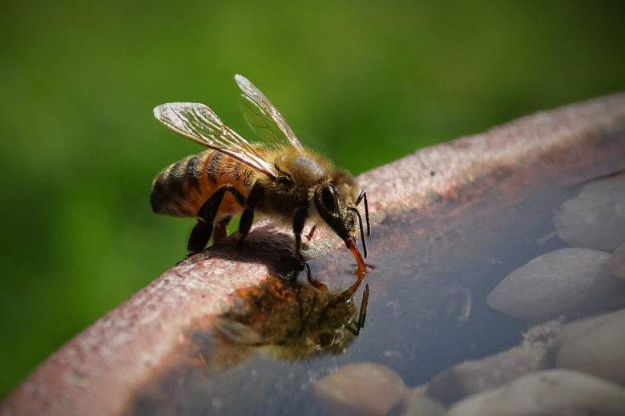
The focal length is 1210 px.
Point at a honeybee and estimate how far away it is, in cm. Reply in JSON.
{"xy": [255, 178], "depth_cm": 7.5}
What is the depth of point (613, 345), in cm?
5.7
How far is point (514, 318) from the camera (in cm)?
6.2
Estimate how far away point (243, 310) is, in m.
0.06
